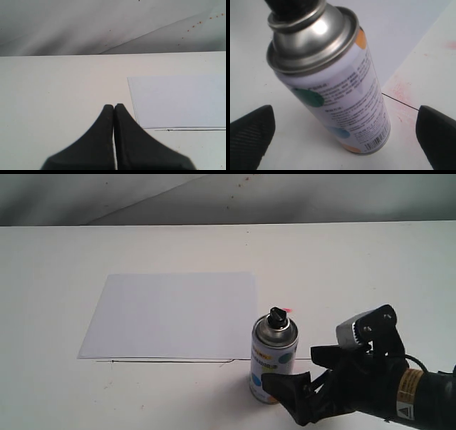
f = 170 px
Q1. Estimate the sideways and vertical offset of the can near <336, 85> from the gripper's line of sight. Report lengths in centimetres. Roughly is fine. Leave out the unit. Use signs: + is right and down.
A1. (-1, -4)

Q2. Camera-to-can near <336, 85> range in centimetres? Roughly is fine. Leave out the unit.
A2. 9

